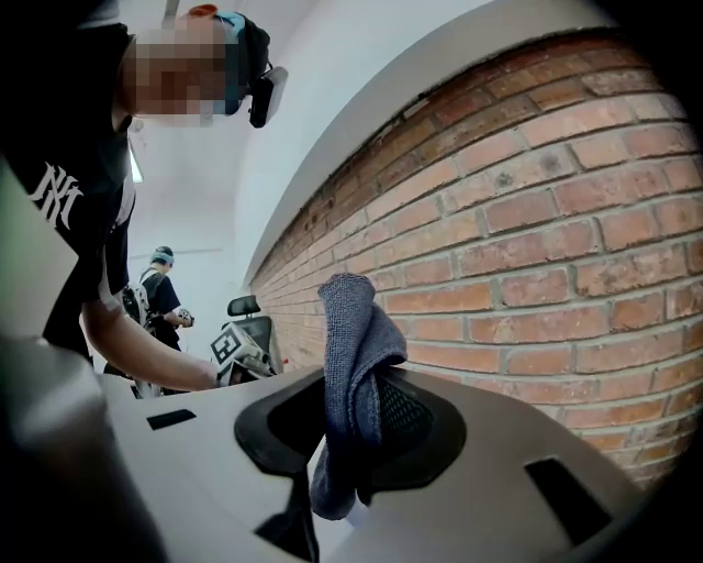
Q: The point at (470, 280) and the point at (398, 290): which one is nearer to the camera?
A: the point at (470, 280)
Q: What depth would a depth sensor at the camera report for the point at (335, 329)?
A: 91 millimetres
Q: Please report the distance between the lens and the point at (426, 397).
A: 61 millimetres
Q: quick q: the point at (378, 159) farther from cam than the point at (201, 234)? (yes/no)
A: no
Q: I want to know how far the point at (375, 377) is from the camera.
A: 86 millimetres
